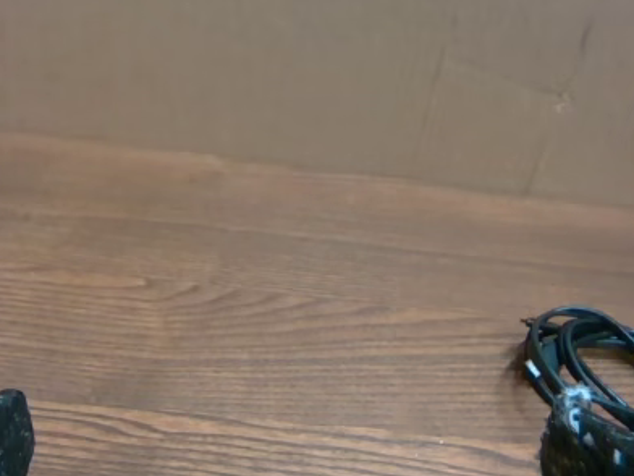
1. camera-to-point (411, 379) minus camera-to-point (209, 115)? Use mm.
-249 millimeters
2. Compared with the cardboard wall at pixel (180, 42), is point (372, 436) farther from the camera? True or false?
false
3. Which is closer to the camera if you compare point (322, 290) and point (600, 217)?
point (322, 290)
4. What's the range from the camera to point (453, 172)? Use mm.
639 millimeters
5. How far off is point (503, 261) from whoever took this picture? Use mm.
496 millimeters
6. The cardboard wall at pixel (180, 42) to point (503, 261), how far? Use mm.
399 millimeters
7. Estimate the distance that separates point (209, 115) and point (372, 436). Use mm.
416 millimeters
